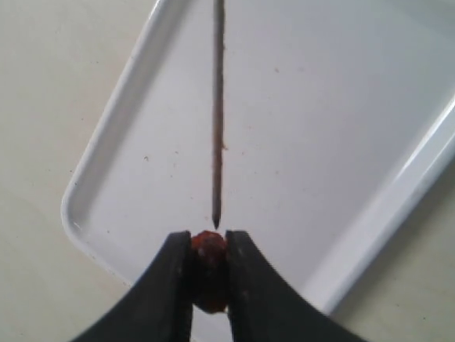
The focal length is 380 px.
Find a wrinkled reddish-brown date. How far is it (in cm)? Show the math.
Location: (208, 285)
Edge pixels: (209, 231), (209, 312)
Span in pixels = 312 − 231 = 81 px
True span ≈ 2.3 cm
Distance = focal length × true span ÷ span in pixels = 380 × 2.3 ÷ 81 = 10.8 cm
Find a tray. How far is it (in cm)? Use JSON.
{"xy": [341, 72], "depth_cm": 22.2}
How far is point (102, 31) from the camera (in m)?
0.274
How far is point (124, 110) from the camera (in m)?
0.271
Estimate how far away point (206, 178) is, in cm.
25.6
